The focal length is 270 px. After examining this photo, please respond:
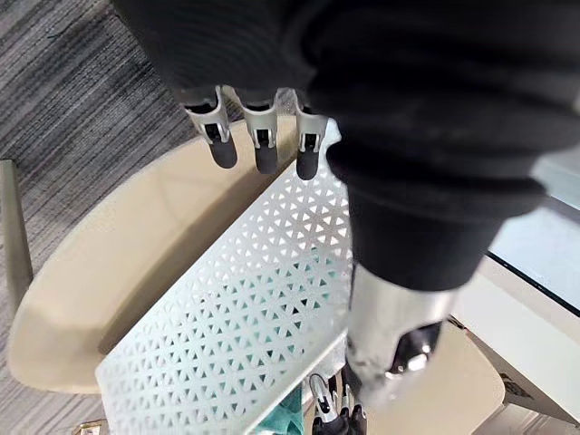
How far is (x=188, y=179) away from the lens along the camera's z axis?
0.202 m

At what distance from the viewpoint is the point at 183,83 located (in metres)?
0.068

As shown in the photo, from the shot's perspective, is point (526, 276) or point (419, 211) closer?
point (419, 211)

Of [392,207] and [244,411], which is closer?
[392,207]

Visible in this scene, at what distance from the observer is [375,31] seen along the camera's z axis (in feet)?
0.141

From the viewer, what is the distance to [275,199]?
226mm

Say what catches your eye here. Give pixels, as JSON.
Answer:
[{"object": "stool", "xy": [108, 264]}]

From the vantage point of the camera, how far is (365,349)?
95 millimetres

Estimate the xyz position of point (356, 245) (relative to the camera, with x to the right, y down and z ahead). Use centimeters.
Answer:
(1.8, 0.6, 8.4)

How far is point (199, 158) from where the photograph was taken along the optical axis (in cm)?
19.9

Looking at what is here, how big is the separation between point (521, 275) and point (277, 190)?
0.389 metres

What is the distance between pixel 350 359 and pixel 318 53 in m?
0.098

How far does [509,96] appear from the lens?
45mm

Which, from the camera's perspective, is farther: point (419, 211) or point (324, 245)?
point (324, 245)

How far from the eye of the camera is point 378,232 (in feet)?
0.239

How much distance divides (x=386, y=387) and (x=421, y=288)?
0.045 metres

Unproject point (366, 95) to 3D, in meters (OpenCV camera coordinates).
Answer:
(0.012, -0.023, 0.049)

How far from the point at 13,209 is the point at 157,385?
36.1 centimetres
